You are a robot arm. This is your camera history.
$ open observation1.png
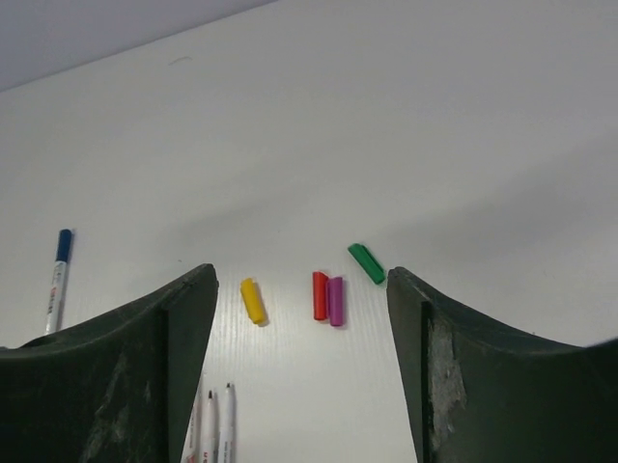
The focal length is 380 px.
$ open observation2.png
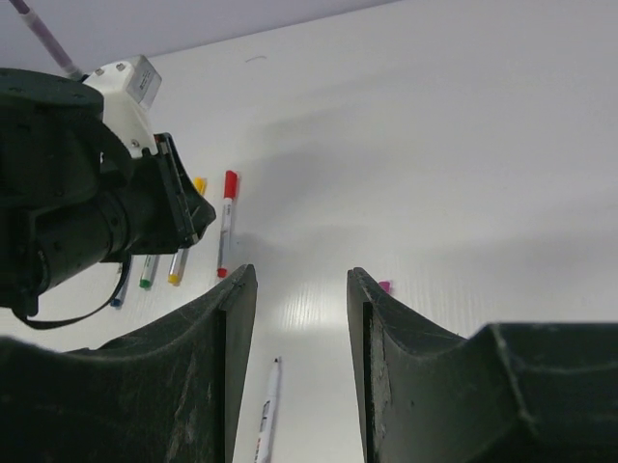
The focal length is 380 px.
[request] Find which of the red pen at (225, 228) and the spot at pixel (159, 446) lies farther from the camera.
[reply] the red pen at (225, 228)
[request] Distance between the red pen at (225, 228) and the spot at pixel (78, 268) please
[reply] 21.0 cm
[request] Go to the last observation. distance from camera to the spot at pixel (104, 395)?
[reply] 5.0 cm
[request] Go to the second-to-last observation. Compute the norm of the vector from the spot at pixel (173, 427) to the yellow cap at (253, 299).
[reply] 23.5 cm
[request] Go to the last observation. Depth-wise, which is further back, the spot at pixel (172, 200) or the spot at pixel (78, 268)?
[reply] the spot at pixel (172, 200)
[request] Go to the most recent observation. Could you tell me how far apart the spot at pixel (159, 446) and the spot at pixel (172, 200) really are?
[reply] 26.1 cm
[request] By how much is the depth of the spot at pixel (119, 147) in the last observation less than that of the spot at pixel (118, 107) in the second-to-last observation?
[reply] 31.9 cm
